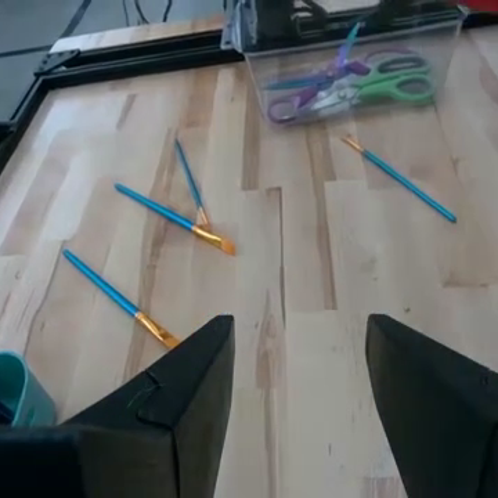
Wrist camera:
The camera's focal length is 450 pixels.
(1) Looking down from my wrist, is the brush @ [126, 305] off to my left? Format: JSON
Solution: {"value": true}
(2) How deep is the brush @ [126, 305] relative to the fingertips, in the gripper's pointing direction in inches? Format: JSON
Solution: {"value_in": 10.3}
